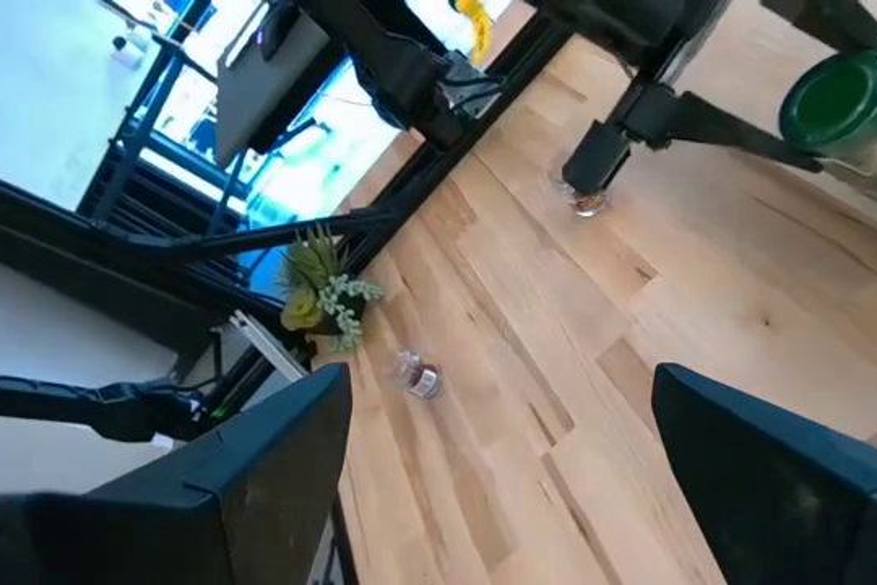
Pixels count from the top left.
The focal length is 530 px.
Which ways, and how much each, should the gripper shift so its fingertips land on the green-lidded jar at (x=869, y=119)? Answer in a sentence.
Answer: Go 16.3 cm right, 4.8 cm up and 13.5 cm forward.
At what distance from the camera does the small spice jar at (x=418, y=376) appear? Tell me briefly.
Answer: Roughly 53.6 cm.
Which direction, left or right, aligns the end effector with the small spice jar at (x=418, y=376)? Tell me briefly.
Answer: My answer: left.
